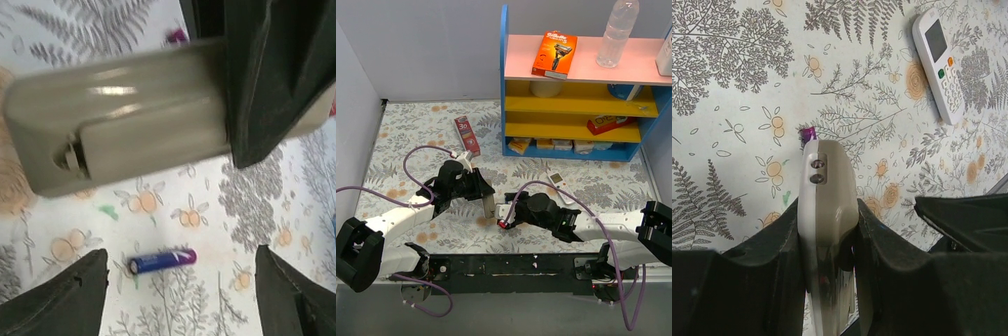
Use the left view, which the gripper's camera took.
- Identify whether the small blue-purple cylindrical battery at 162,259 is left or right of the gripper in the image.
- Left.
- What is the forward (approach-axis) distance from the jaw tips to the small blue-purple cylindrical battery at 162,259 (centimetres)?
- 4.6 centimetres.
